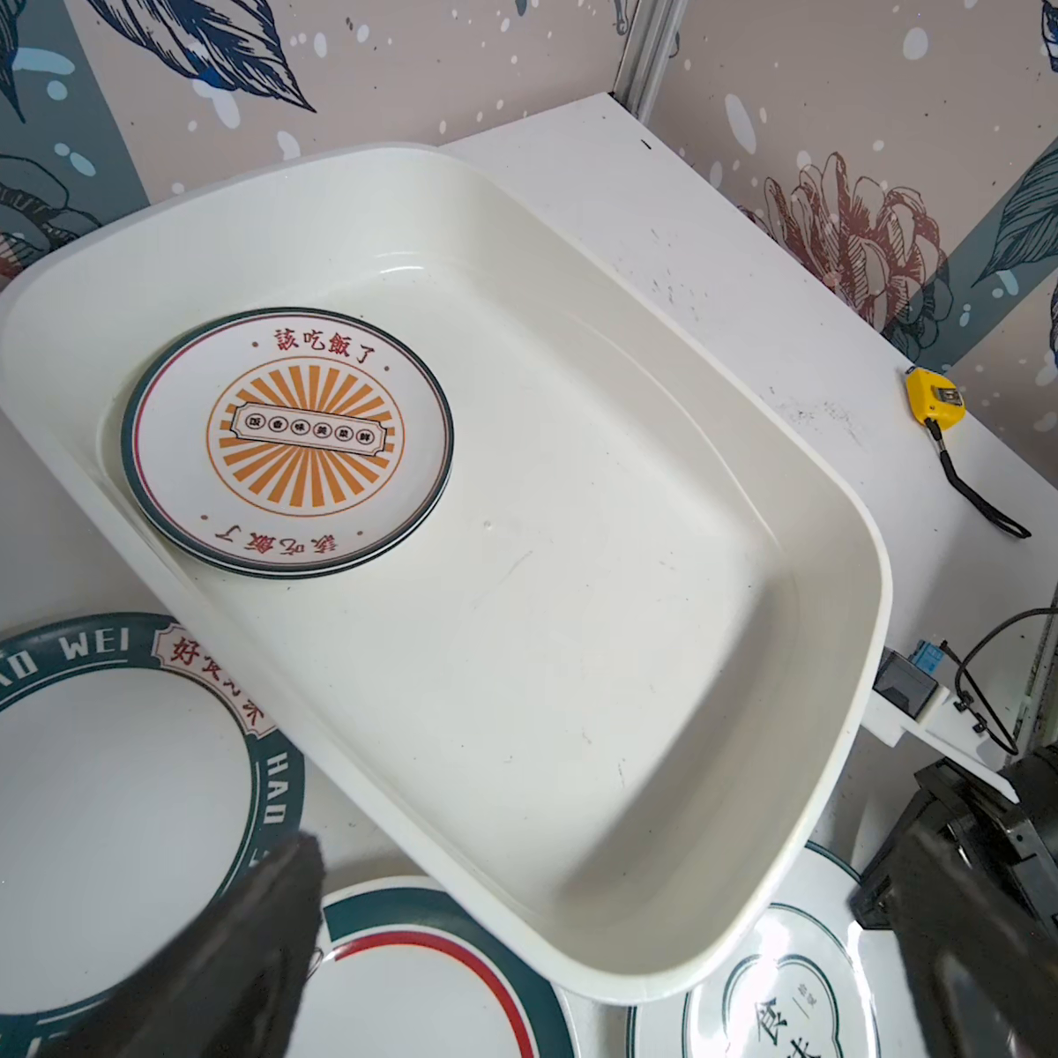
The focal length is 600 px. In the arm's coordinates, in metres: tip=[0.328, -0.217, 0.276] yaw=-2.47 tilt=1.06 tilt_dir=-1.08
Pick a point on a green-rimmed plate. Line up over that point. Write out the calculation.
Green-rimmed plate: at (419, 986)
Spot straight below the gripper: (478, 895)
Error right in the picture ≈ -0.014 m
Error up in the picture ≈ -0.032 m
Picture right, in the arm's axes = (cos(yaw), sin(yaw)) = (cos(-2.47), sin(-2.47)) = (-0.783, -0.622)
Picture up, in the arm's axes = (-sin(yaw), cos(yaw)) = (0.622, -0.783)
Move = error right · picture right + error up · picture up = -0.014 · (-0.783, -0.622) + (-0.032) · (0.622, -0.783) = (-0.009, 0.034) m
Target = tip + move = (0.328, -0.217) + (-0.009, 0.034) = (0.319, -0.183) m
Distance to move = √((-0.009)² + 0.034²) = 0.035 m
Lined up before moving (within 0.02 m)? 0.035 ≥ 0.02, so no
